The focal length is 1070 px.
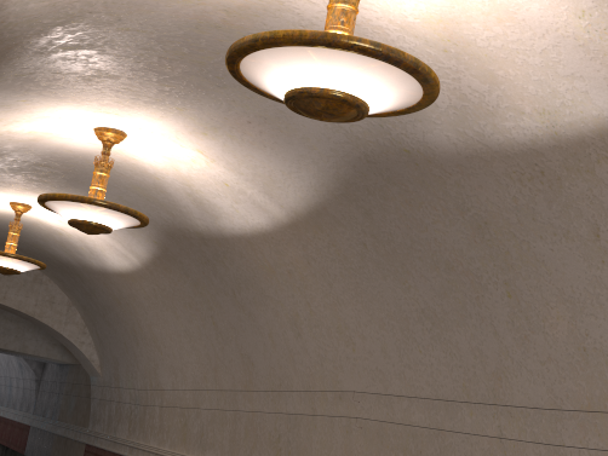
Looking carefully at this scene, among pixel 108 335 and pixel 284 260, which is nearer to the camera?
pixel 284 260

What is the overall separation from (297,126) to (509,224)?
178 centimetres

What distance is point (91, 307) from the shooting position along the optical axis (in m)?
17.8

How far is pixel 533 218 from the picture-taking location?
688 centimetres

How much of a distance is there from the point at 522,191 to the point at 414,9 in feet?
5.09

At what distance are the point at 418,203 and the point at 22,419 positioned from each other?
2008 centimetres

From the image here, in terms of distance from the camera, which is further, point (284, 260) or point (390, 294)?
point (284, 260)

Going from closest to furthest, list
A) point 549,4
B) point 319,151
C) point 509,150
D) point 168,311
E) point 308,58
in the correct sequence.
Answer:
point 308,58
point 549,4
point 509,150
point 319,151
point 168,311

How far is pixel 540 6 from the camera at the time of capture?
17.6ft

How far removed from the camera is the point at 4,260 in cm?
1343

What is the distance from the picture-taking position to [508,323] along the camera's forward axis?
7636mm

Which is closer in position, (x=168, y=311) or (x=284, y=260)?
(x=284, y=260)

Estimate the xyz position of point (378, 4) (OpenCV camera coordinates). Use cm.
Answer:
(40, -123, 591)

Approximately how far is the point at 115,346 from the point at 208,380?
4309mm

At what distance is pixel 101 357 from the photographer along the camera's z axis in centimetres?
1862

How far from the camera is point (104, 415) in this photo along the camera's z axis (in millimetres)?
18585

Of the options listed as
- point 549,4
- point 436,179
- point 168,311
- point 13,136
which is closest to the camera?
point 549,4

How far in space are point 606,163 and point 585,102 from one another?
433 millimetres

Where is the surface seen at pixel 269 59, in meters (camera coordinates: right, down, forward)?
(-0.16, -0.75, 4.80)

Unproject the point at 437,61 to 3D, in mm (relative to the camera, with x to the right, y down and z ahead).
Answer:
(767, -964, 6259)

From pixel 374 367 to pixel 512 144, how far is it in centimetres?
354

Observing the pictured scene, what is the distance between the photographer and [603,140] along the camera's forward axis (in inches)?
234

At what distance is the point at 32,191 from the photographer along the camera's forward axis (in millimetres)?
12908
